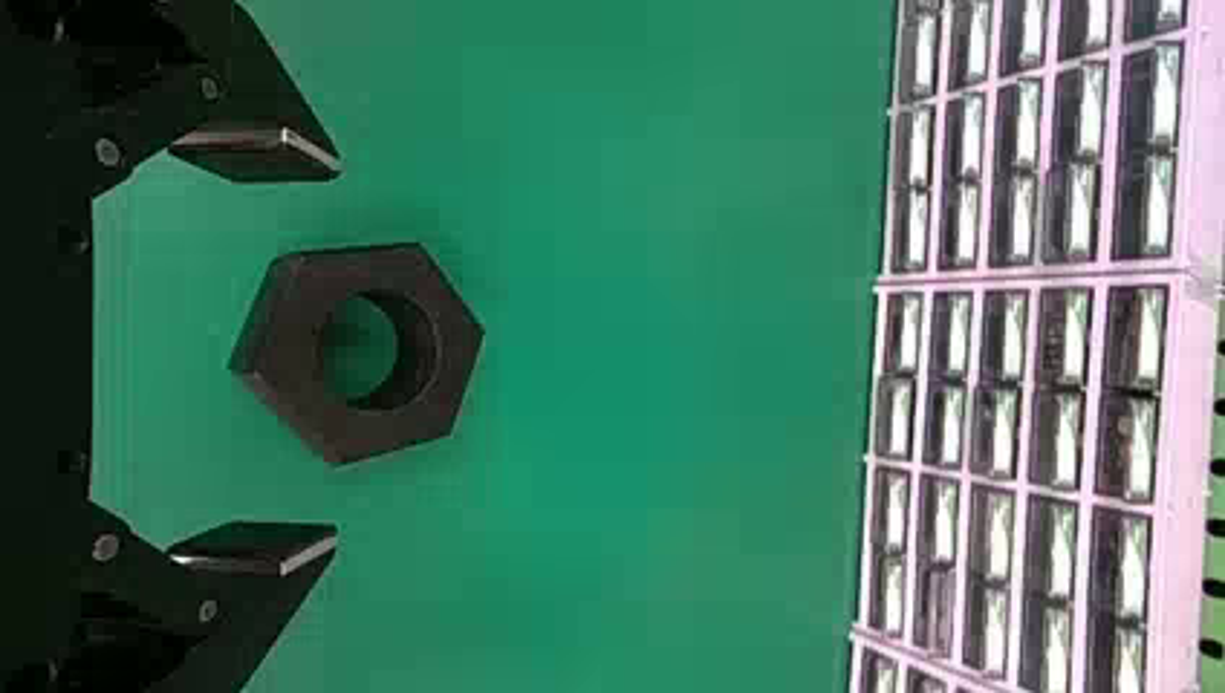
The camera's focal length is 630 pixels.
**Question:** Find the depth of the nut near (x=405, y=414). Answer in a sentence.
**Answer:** The depth is 26.2 cm.

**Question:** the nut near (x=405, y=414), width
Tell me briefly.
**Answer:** Probably around 9.6 cm.

